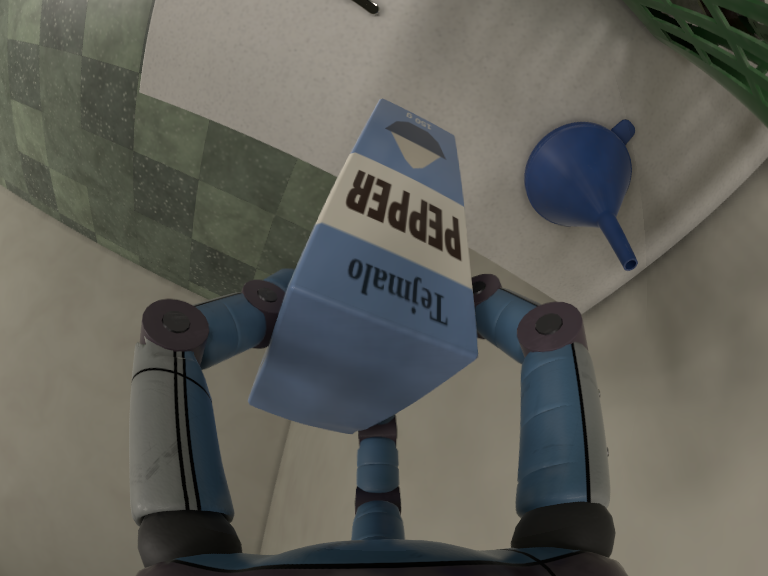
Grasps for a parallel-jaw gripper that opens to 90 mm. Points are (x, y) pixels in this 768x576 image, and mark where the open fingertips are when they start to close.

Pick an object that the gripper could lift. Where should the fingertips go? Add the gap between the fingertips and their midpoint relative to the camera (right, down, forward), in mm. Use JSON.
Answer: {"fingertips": [[583, 240], [640, 212]], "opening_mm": 51, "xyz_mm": [168, -45, 205]}

